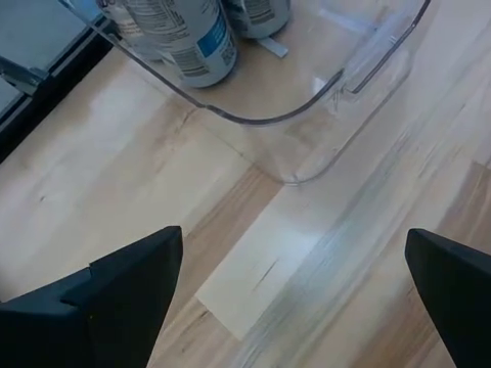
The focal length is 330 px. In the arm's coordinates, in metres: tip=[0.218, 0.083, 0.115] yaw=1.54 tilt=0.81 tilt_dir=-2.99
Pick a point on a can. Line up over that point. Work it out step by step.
Can: pixel (185, 25)
Going straight down, the gripper lands at: (316, 292)
Offset right in the picture ≈ -0.069 m
Offset up in the picture ≈ 0.157 m
Picture right, in the arm's axes = (cos(yaw), sin(yaw)) = (cos(1.54), sin(1.54)) = (0.031, 1.000)
Picture up, in the arm's axes = (-sin(yaw), cos(yaw)) = (-1.000, 0.031)
Move = offset right · picture right + offset up · picture up = -0.069 · (0.031, 1.000) + 0.157 · (-1.000, 0.031) = (-0.159, -0.064) m
New position = tip + move = (0.218, 0.083) + (-0.159, -0.064) = (0.059, 0.019) m
Distance to move = √((-0.159)² + (-0.064)²) = 0.171 m
Lined up before the move (within 0.02 m)? 0.171 ≥ 0.02, so no
